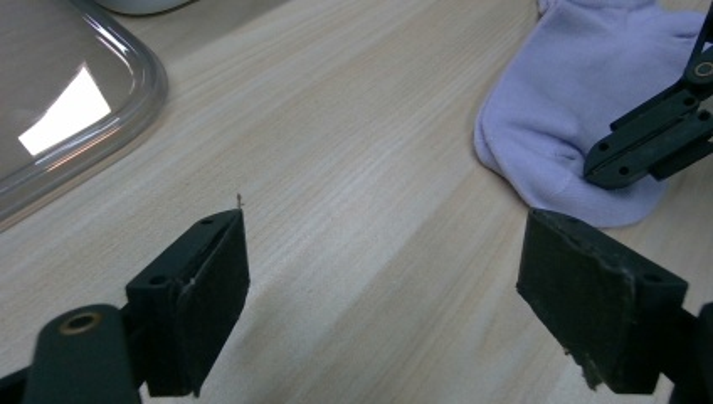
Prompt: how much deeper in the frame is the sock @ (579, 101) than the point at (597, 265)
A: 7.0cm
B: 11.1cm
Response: B

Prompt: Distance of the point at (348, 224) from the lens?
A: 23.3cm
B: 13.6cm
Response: B

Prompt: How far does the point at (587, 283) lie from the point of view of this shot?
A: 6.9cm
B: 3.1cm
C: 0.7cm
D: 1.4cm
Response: A

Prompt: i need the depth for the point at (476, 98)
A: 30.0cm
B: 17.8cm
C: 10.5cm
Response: B

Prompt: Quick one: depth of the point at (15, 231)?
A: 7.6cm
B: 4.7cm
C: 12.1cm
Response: C

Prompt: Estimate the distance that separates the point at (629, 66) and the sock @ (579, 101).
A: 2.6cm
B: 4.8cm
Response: B

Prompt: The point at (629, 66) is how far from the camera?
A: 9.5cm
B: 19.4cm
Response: B

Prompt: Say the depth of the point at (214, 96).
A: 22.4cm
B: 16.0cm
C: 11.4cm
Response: B

